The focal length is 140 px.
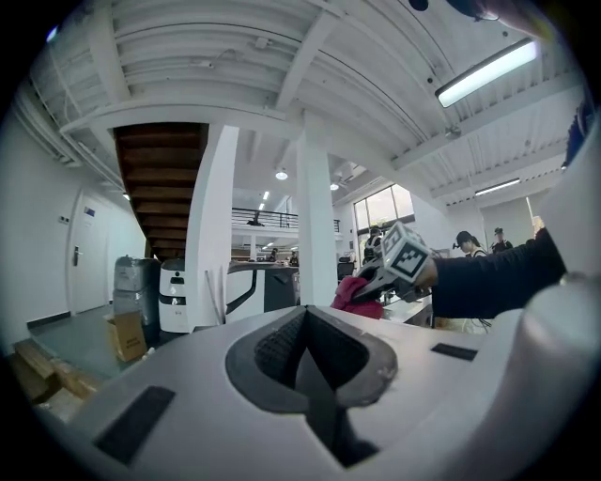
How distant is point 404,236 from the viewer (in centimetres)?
19.4

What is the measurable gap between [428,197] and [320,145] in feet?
10.37

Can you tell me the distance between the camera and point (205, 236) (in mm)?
1045

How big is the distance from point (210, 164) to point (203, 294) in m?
1.06

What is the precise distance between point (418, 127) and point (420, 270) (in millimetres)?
2176

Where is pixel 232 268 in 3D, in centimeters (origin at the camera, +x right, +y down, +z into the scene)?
(-67.9, 29.9, 126.0)

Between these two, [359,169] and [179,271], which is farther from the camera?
[359,169]

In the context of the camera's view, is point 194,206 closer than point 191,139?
Yes

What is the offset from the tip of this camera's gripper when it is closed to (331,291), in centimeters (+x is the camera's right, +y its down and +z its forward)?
(20.8, 36.2, 91.7)

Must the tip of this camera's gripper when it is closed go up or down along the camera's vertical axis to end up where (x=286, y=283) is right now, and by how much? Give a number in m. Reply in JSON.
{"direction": "down", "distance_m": 0.400}

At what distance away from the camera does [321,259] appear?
1029mm

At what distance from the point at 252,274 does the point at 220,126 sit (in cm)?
149.4

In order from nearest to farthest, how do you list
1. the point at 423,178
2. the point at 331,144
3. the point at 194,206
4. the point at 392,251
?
the point at 392,251 < the point at 194,206 < the point at 331,144 < the point at 423,178

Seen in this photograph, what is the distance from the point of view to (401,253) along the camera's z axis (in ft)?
0.64

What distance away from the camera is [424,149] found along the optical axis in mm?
1441

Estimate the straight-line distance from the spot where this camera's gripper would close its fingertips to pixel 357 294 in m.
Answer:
0.20

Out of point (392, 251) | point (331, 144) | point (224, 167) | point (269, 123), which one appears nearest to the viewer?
point (392, 251)

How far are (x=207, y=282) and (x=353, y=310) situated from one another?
4.077 feet

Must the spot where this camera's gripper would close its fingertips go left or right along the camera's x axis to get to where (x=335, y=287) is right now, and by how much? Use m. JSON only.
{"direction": "right", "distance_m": 0.241}

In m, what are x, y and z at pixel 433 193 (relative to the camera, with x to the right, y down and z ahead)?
(3.265, -1.107, 2.748)

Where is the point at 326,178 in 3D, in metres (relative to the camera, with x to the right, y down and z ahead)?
(0.201, -0.519, 1.186)

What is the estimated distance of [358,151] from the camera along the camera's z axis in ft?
5.31

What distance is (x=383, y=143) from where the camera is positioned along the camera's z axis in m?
1.63

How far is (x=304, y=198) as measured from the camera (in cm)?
115.6

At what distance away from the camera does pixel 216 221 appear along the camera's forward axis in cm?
153.6

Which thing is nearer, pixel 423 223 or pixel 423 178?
pixel 423 178

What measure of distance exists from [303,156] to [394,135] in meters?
1.39
